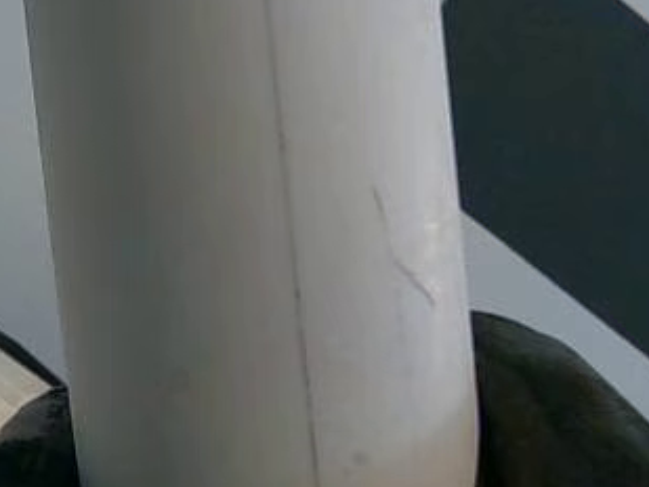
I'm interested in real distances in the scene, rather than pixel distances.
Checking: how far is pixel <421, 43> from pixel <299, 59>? Approximately 1.1 cm.
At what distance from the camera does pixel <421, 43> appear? The depth is 7.0 cm.
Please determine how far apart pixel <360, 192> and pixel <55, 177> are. I get 2.5 cm.
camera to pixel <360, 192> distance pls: It's roughly 6.5 cm from the lens.
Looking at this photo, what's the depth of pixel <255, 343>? It's 6.3 cm away.
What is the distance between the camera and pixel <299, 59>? It's about 6.4 cm away.
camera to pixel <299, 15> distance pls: The depth is 6.5 cm.
